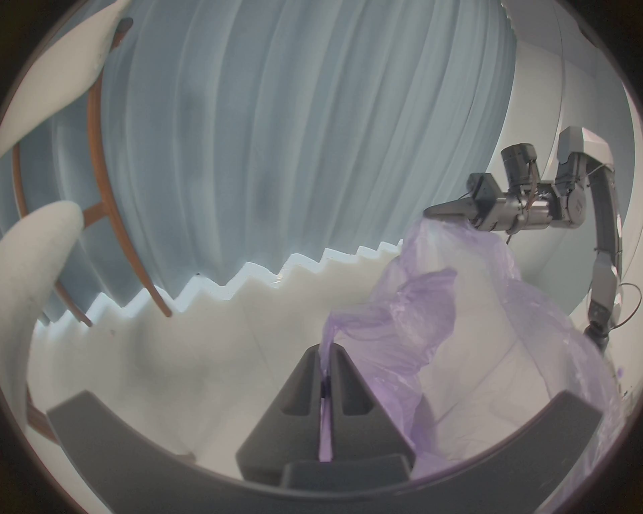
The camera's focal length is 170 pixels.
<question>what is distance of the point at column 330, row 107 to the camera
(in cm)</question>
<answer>44.2 cm</answer>
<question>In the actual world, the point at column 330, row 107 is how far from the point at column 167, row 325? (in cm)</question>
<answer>88.6 cm</answer>
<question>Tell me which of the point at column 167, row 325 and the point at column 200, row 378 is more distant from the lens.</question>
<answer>The point at column 167, row 325</answer>
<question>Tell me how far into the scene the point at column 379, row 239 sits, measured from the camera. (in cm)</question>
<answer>98.6 cm</answer>
